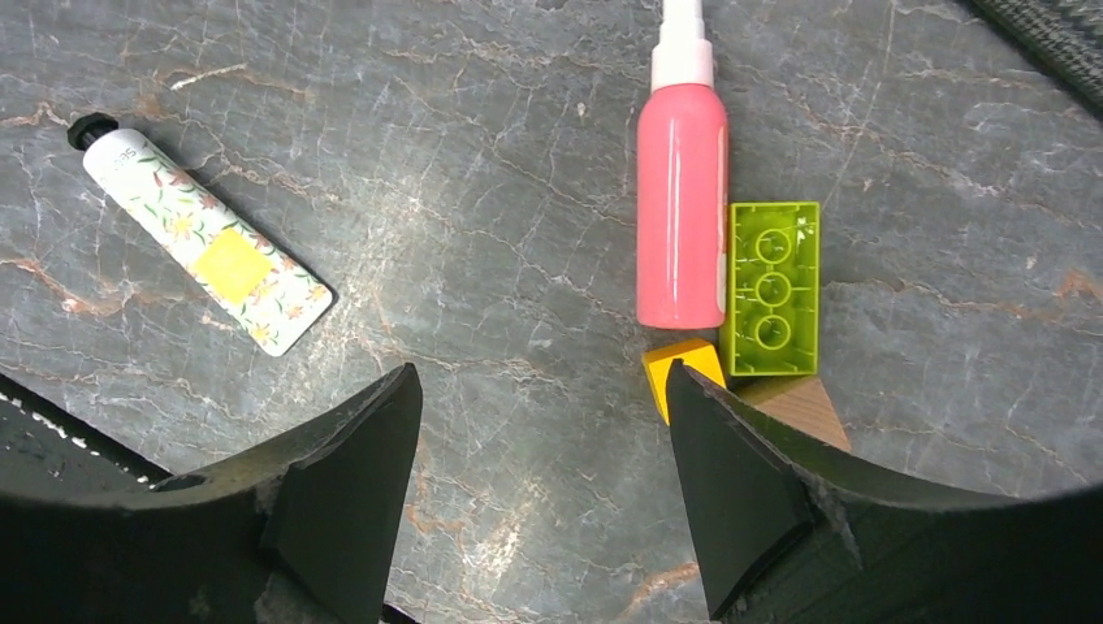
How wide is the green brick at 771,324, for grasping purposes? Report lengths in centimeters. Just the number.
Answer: 3.4
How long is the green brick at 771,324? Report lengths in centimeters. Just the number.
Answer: 6.4
